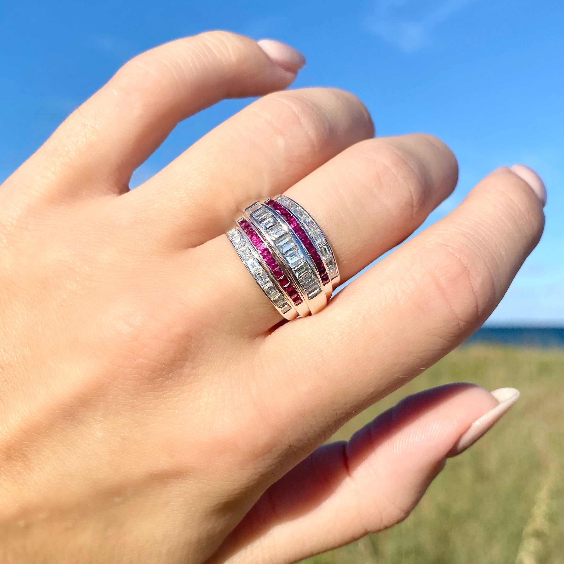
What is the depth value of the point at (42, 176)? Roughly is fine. ~13 cm
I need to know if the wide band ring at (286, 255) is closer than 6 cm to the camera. no
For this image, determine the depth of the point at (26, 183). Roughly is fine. ~13 cm
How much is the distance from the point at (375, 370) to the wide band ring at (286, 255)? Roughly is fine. ~2 cm
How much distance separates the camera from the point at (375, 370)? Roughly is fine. ~11 cm
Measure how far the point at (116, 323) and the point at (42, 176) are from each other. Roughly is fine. ~3 cm
